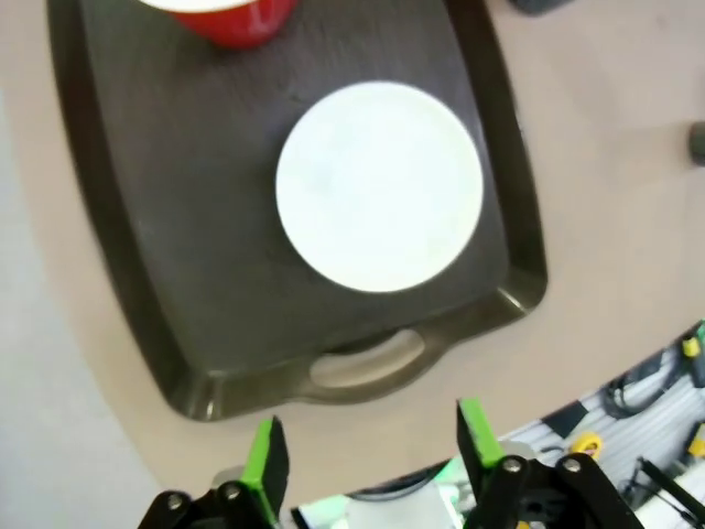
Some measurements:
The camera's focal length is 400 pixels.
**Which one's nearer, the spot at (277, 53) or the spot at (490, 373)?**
The spot at (277, 53)

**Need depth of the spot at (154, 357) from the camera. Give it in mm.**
241 mm

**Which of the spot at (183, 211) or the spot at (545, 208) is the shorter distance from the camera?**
The spot at (183, 211)

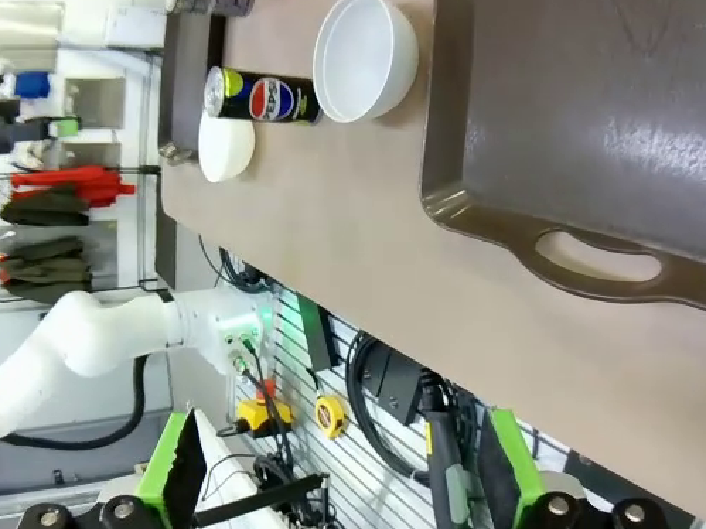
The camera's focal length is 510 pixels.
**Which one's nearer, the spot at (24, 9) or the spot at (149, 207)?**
The spot at (24, 9)

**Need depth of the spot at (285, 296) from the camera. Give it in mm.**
926 mm

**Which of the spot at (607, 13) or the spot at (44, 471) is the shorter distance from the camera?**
The spot at (607, 13)

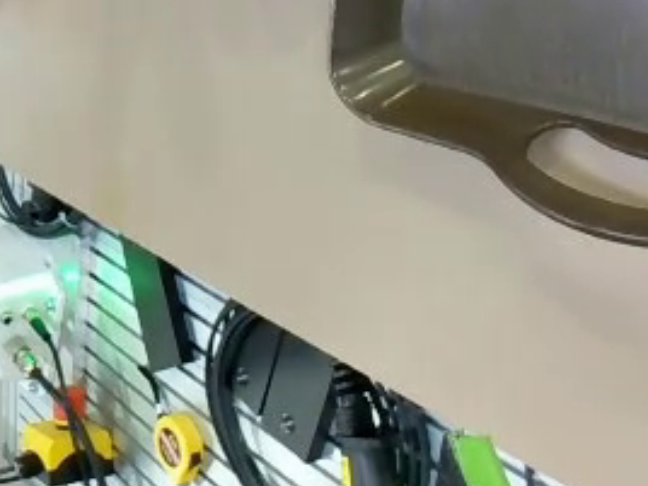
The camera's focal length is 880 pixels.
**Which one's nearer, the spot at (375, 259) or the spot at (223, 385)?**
The spot at (375, 259)

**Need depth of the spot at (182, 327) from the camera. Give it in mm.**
808 mm

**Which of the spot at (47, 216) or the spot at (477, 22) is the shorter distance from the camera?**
The spot at (477, 22)

